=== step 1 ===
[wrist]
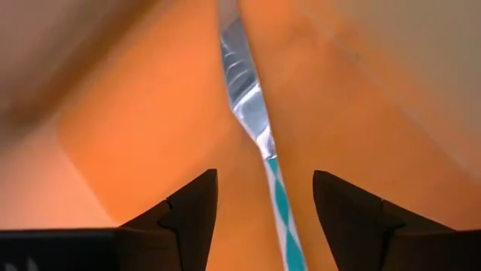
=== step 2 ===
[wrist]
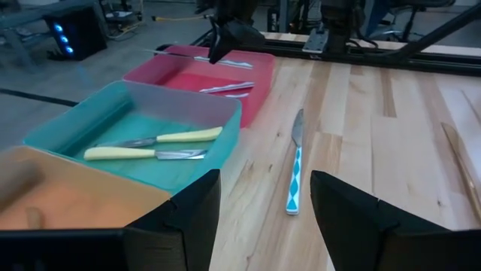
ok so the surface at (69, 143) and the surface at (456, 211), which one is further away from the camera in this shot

surface at (69, 143)

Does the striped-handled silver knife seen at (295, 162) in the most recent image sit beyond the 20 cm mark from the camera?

Yep.

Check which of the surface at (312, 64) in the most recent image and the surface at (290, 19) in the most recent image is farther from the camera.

surface at (290, 19) in the most recent image

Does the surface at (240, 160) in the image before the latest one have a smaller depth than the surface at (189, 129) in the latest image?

Yep.

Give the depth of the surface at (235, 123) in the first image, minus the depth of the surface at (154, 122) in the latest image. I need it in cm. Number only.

-31.5

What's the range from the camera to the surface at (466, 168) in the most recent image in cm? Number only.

33.2

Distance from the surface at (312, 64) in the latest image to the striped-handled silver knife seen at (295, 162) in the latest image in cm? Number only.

35.3

